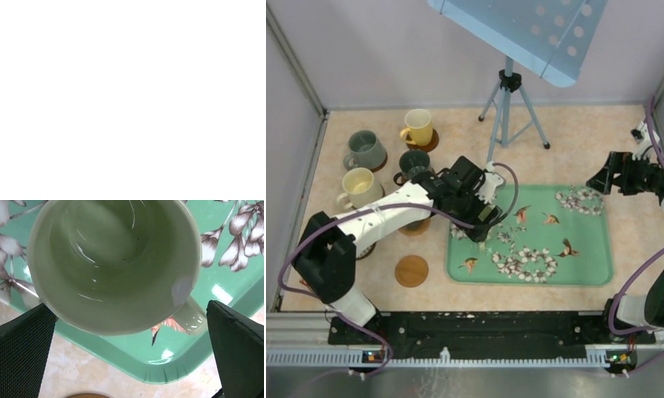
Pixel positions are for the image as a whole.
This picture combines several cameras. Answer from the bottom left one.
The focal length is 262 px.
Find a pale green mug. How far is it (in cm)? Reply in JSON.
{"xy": [112, 249], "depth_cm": 18.7}
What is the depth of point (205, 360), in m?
0.287
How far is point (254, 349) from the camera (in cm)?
9.3
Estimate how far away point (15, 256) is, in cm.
21.1
